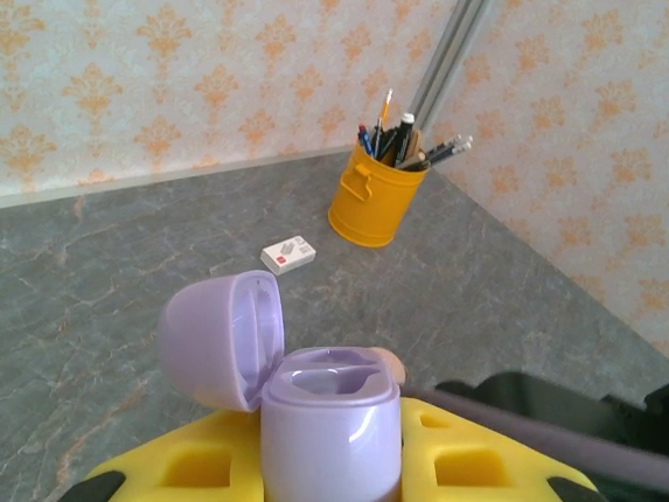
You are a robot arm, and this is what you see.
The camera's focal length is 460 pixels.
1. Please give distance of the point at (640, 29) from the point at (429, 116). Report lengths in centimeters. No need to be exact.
It comes to 33 centimetres.
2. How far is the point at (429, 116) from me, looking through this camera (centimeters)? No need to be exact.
I'd estimate 84 centimetres.
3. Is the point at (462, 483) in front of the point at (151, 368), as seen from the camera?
yes
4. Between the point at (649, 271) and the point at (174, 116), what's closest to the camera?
The point at (174, 116), by the look of it.
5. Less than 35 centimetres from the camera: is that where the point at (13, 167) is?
no
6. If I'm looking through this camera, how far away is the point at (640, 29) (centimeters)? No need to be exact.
59 centimetres.
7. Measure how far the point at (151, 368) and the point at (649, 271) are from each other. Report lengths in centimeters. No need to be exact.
~66 centimetres
